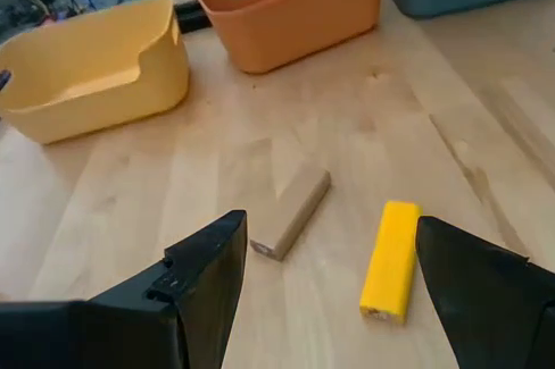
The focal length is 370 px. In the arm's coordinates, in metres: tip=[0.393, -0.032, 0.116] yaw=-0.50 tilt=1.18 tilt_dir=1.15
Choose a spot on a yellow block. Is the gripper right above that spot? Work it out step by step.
Yellow block: at (387, 288)
Where the gripper would land: below the image
Offset right in the image ≈ 0.013 m
Offset up in the image ≈ 0.038 m
Image right, in the arm's axes = (cos(yaw), sin(yaw)) = (cos(-0.50), sin(-0.50)) = (0.878, -0.479)
Image up, in the arm's axes = (-sin(yaw), cos(yaw)) = (0.479, 0.878)
Move = offset right × image right + offset up × image up = 0.013 × (0.878, -0.479) + 0.038 × (0.479, 0.878) = (0.030, 0.027) m
Target = tip + move = (0.393, -0.032) + (0.030, 0.027) = (0.423, -0.005) m
Length of the move = √(0.030² + 0.027²) = 0.040 m
Lined up (within 0.02 m)? 0.040 ≥ 0.02, so no
